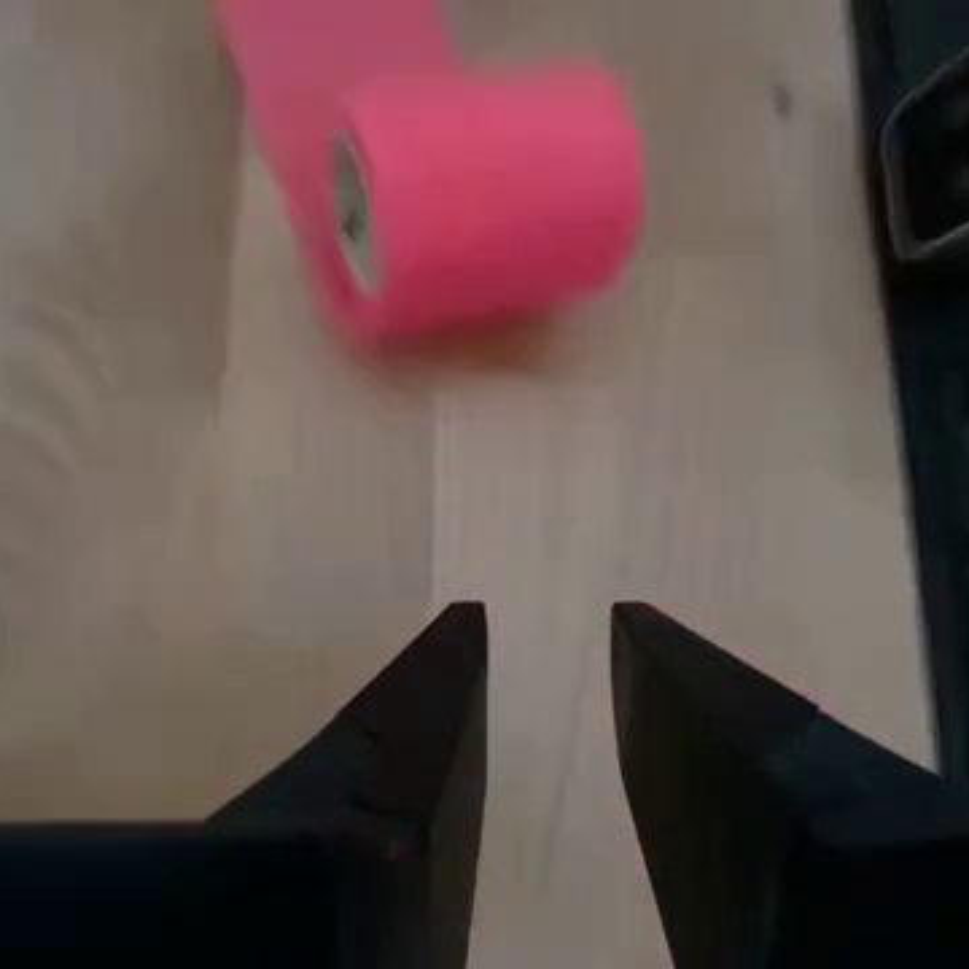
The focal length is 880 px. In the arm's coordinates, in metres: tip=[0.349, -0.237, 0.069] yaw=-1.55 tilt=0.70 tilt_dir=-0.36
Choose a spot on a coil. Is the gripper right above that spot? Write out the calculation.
Coil: pixel (477, 197)
Spot straight below the gripper: (418, 687)
Error right in the picture ≈ 0.000 m
Error up in the picture ≈ 0.082 m
Picture right, in the arm's axes = (cos(yaw), sin(yaw)) = (cos(-1.55), sin(-1.55)) = (0.021, -1.000)
Picture up, in the arm's axes = (-sin(yaw), cos(yaw)) = (1.000, 0.021)
Move = error right × picture right + error up × picture up = 0.000 × (0.021, -1.000) + 0.082 × (1.000, 0.021) = (0.082, 0.002) m
Target = tip + move = (0.349, -0.237) + (0.082, 0.002) = (0.431, -0.235) m
Distance to move = √(0.082² + 0.002²) = 0.082 m
Lined up (within 0.02 m)? 0.082 ≥ 0.02, so no
